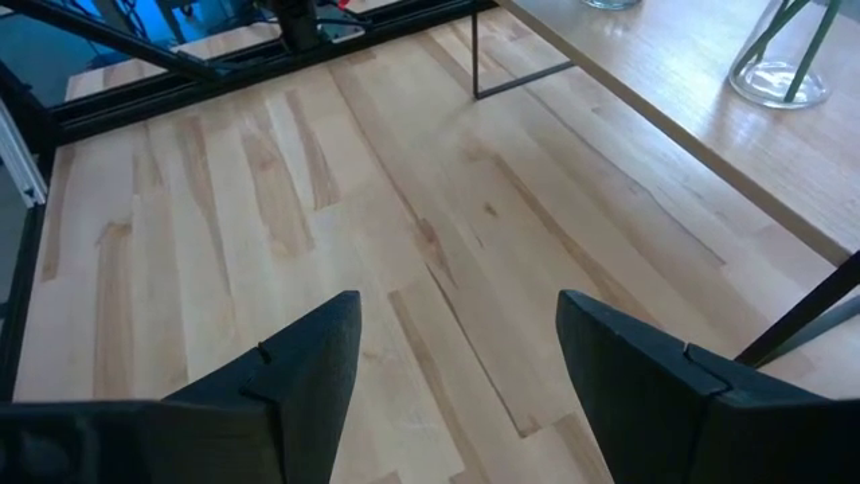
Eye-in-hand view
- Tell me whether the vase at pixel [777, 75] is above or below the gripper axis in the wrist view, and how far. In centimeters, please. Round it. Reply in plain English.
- The vase at pixel [777, 75] is 6 cm up.
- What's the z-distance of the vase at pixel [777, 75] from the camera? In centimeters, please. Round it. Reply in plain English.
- The vase at pixel [777, 75] sits about 27 cm away.
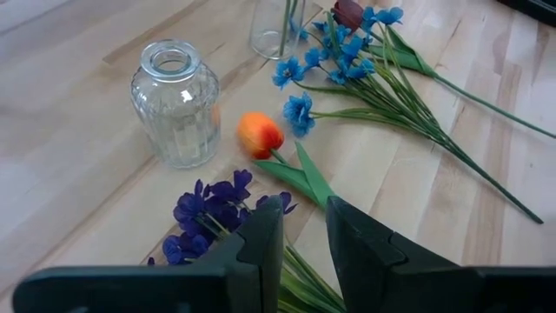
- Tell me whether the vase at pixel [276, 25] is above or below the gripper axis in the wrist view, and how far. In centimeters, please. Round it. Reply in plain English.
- The vase at pixel [276, 25] is 9 cm up.
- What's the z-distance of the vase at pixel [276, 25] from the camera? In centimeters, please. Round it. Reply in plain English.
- The vase at pixel [276, 25] sits about 36 cm away.
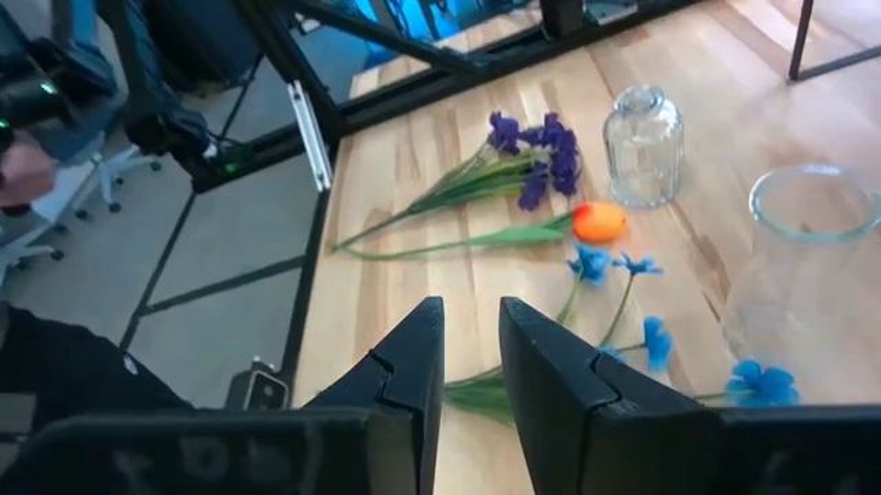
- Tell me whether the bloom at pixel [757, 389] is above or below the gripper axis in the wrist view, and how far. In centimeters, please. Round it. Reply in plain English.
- The bloom at pixel [757, 389] is 12 cm down.
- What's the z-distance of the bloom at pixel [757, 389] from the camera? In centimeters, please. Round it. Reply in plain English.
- The bloom at pixel [757, 389] sits about 27 cm away.
